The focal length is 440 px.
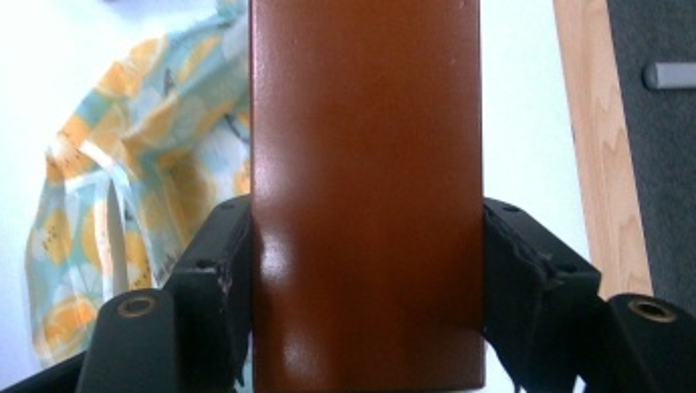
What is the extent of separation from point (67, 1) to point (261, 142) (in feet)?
0.84

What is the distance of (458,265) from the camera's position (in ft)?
0.27

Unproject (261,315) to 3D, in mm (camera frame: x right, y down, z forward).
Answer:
(-16, 22, 79)

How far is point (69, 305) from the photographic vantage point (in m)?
0.23

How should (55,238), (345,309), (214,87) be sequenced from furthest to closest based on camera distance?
(55,238), (214,87), (345,309)

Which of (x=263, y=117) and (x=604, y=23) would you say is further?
(x=604, y=23)

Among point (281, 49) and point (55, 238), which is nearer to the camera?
point (281, 49)

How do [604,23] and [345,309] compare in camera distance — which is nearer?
[345,309]

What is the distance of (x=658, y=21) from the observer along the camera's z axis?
4.197ft

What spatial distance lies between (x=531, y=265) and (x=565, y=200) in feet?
1.07

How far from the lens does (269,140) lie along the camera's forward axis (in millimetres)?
80

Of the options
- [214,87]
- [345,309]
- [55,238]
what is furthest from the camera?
[55,238]

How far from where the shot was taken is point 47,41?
0.25 meters

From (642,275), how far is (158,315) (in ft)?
1.51

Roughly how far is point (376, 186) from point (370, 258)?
0.52 inches

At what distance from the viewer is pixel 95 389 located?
0.05 metres

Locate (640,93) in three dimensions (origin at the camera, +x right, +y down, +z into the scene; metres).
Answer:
(0.791, -0.279, 1.244)

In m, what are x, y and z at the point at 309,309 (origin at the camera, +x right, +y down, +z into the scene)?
(-0.007, 0.020, 0.078)

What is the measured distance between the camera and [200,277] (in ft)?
0.21

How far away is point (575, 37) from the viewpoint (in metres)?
0.40

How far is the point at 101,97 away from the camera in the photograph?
0.25m

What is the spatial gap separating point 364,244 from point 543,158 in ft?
1.05

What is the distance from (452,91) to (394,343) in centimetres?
4.7
